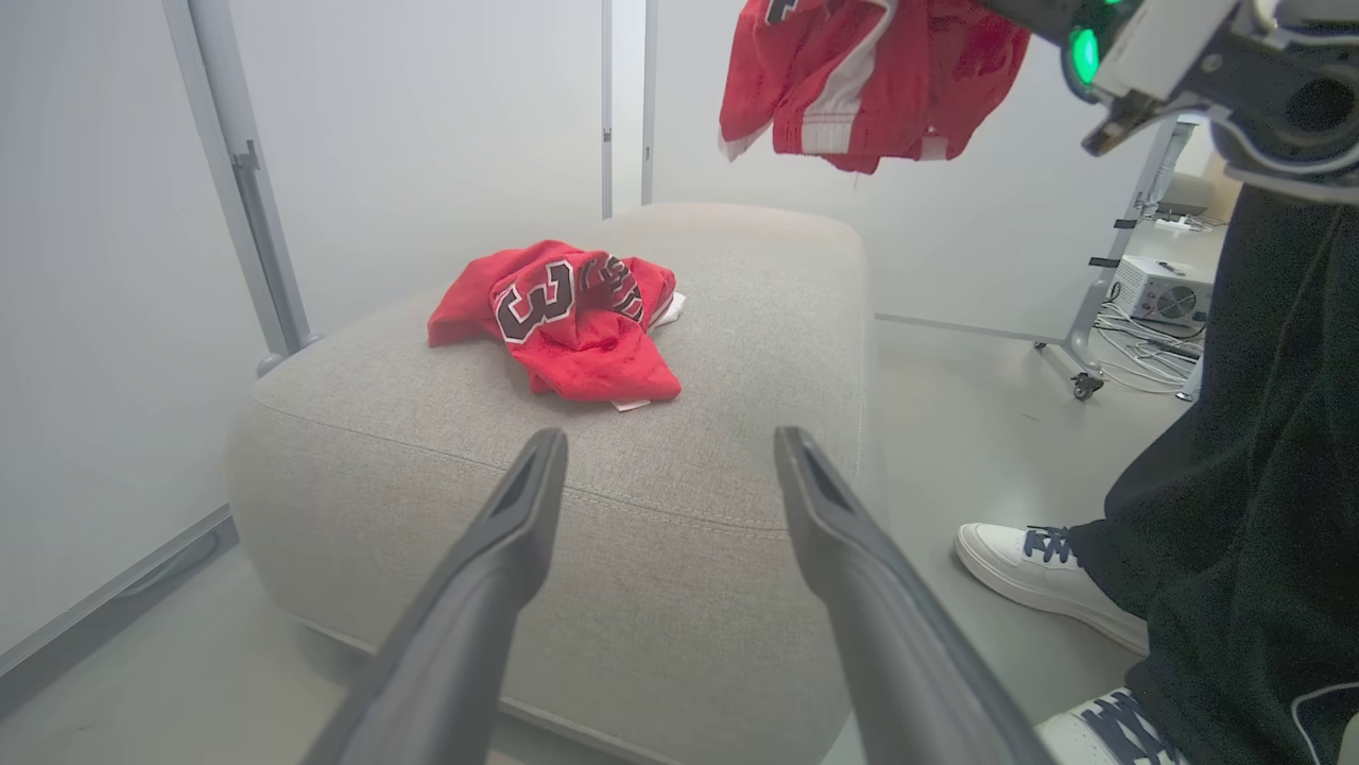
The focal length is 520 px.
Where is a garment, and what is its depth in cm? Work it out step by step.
Position in the image: (568, 301)
Edge pixels: (547, 389), (577, 248)
Size in pixels = √((577 − 547)² + (389 − 248)²) = 144 px
Actual size ≈ 9.6 cm
Depth = focal length × actual size ÷ size in pixels = 520 × 9.6 ÷ 144 = 34.7 cm
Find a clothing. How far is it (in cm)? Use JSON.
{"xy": [1219, 550], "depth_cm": 43.9}
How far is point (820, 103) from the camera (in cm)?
22.4
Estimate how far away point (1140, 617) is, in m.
0.541
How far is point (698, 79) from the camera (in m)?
1.104
